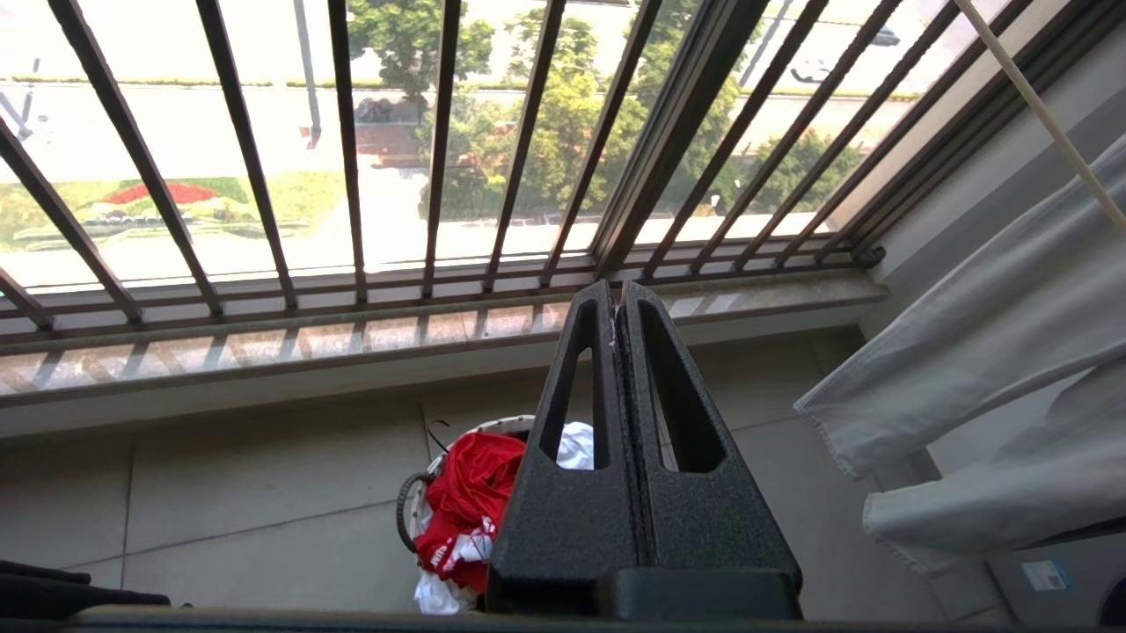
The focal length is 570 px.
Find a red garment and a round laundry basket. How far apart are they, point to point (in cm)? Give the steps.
Red garment: at (471, 491), depth: about 96.4 cm
Round laundry basket: at (408, 515), depth: about 99.8 cm
Offset across the image: about 12.6 cm
Depth offset = 99.8 - 96.4 = 3.4 cm
Total distance = sqrt(offset across the image^2 + depth offset^2) = sqrt(12.6^2 + 3.4^2) = 13.1 cm
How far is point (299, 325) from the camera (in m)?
1.169
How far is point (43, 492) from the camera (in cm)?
118.5
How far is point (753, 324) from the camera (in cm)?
166.1
